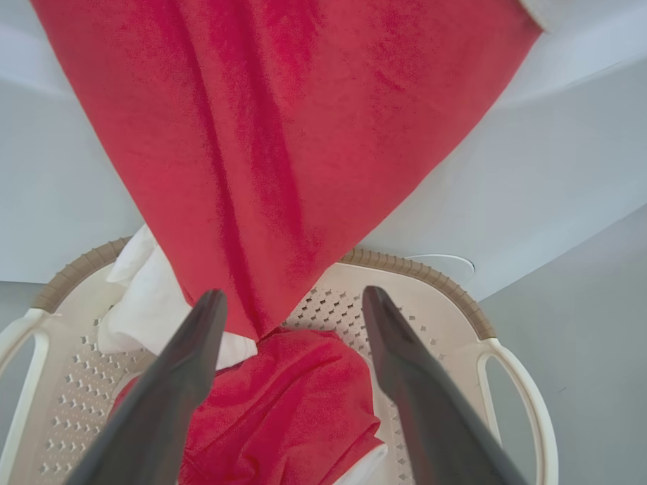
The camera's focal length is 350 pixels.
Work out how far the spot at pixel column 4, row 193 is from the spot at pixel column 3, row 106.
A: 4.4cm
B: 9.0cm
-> B: 9.0cm
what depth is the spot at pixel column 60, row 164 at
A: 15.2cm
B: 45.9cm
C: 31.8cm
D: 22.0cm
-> D: 22.0cm
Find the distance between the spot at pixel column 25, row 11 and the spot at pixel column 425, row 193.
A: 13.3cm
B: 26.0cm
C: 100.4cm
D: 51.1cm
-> B: 26.0cm
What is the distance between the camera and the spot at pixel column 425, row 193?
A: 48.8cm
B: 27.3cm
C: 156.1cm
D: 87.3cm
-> B: 27.3cm
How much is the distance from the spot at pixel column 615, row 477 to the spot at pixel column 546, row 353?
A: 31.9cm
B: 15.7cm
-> B: 15.7cm
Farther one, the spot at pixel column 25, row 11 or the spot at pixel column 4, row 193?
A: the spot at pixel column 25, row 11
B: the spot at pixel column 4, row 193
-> B: the spot at pixel column 4, row 193
